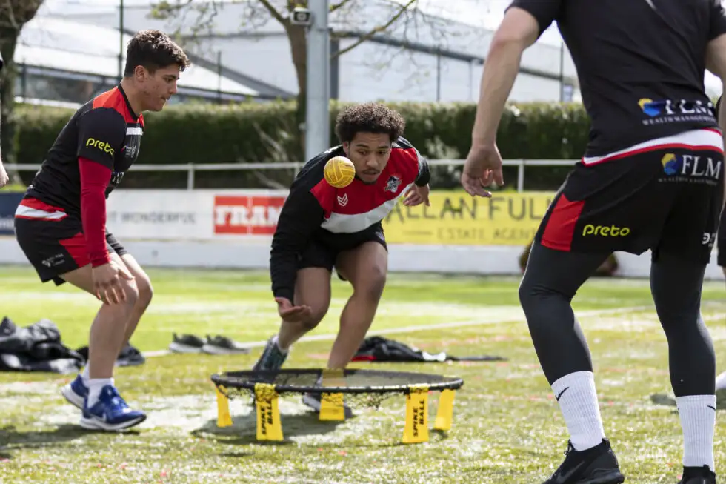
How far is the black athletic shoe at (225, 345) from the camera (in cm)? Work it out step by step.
Opposite edges: (202, 347), (249, 349)
Physical size across the view ≈ 36.6 cm
Size in the image = sqrt((249 - 202)^2 + (349 - 347)^2) = 47 px
Focal length ≈ 1860 px
Depth = focal length * physical size / size in the image = 1860 * 36.6 / 47 = 1448.4 cm
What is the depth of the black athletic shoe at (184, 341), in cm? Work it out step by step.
Opposite edges: (171, 342), (203, 345)
Physical size across the view ≈ 25.7 cm
Size in the image = sqrt((203 - 171)^2 + (345 - 342)^2) = 32 px
Depth = focal length * physical size / size in the image = 1860 * 25.7 / 32 = 1493.8 cm
